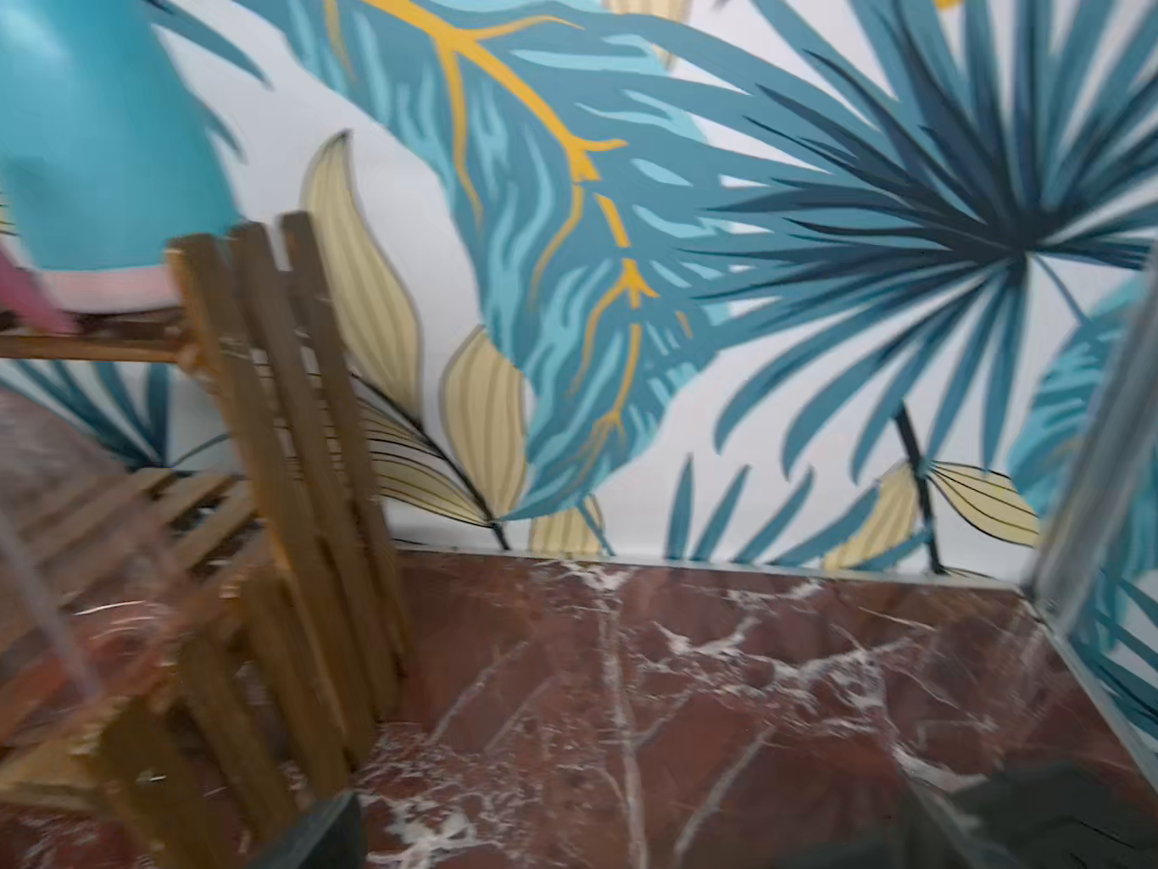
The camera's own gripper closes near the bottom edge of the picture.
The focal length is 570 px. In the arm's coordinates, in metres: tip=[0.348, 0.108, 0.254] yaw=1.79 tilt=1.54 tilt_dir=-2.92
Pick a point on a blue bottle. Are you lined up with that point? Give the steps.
Blue bottle: at (90, 148)
Going straight down, the gripper lands: below the image
Offset right in the image: about -0.208 m
Offset up in the image: about 0.190 m
Image right, in the arm's axes = (cos(yaw), sin(yaw)) = (cos(1.79), sin(1.79)) = (-0.217, 0.976)
Image up, in the arm's axes = (-sin(yaw), cos(yaw)) = (-0.976, -0.217)
Move = offset right * image right + offset up * image up = -0.208 * (-0.217, 0.976) + 0.190 * (-0.976, -0.217) = (-0.140, -0.244) m
Target = tip + move = (0.348, 0.108) + (-0.140, -0.244) = (0.208, -0.136) m
Length of the move = sqrt((-0.140)^2 + (-0.244)^2) = 0.281 m
Lined up (within 0.02 m)? 0.281 >= 0.02, so no
